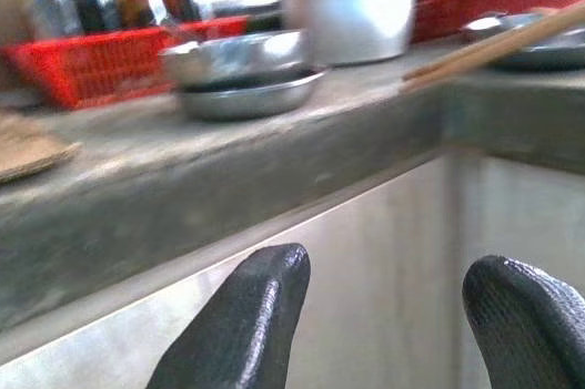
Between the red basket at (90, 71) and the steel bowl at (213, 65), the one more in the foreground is the steel bowl.
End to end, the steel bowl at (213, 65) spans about 5.3 in.
